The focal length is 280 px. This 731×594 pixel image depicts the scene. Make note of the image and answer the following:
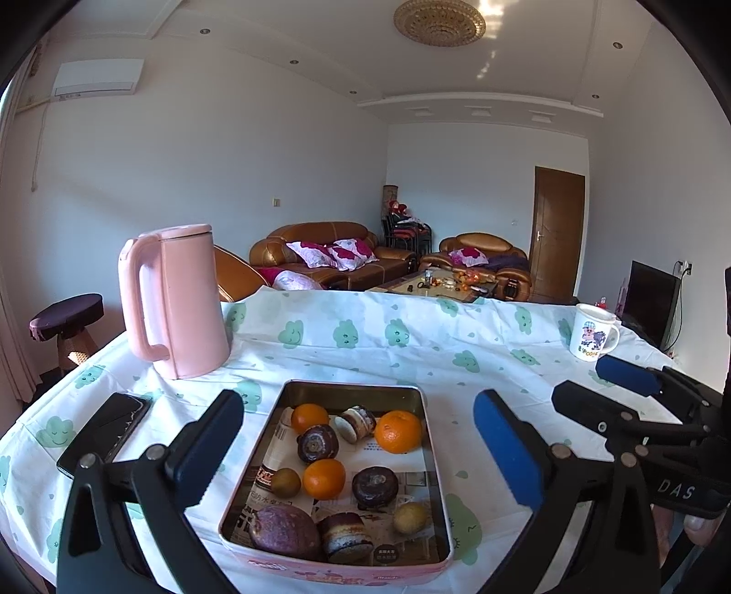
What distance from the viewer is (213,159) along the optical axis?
205.4 centimetres

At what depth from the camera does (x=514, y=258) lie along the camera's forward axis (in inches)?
133.77

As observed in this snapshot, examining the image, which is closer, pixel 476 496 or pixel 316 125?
pixel 476 496

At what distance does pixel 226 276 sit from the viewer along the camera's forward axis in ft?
3.951

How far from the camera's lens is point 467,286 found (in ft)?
7.087

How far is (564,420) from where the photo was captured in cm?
27.5

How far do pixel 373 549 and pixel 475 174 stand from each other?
15.774ft

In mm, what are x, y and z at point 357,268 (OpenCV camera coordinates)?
(1, -471, 2955)

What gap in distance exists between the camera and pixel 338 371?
38.9cm

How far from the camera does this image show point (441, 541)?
0.138m

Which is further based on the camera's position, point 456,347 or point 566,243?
point 566,243

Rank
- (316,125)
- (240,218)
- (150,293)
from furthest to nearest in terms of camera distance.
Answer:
(316,125)
(240,218)
(150,293)

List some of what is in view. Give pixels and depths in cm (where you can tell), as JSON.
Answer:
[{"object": "pink kettle", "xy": [176, 302], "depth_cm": 32.4}, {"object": "pink metal tin", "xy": [352, 391], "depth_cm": 29.7}, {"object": "largest", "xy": [399, 431], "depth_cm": 24.6}, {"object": "black phone", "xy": [108, 430]}, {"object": "purple fruit", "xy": [284, 533], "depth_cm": 12.6}]

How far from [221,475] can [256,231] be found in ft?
9.363

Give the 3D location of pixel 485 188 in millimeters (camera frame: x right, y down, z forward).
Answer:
(2051, -1998, 3824)

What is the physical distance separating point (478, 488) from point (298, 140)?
3.530 meters

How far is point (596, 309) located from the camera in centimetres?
43.6

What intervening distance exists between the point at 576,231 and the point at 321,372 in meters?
4.720
